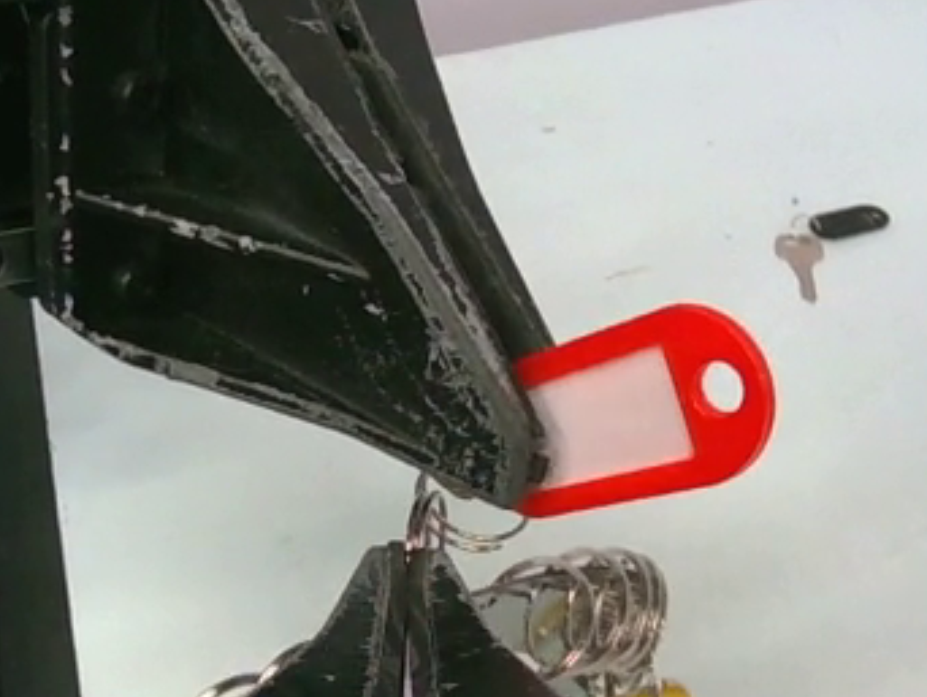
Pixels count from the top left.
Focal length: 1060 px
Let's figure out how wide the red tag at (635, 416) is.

2.2 centimetres

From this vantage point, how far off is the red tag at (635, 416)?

13.2 centimetres

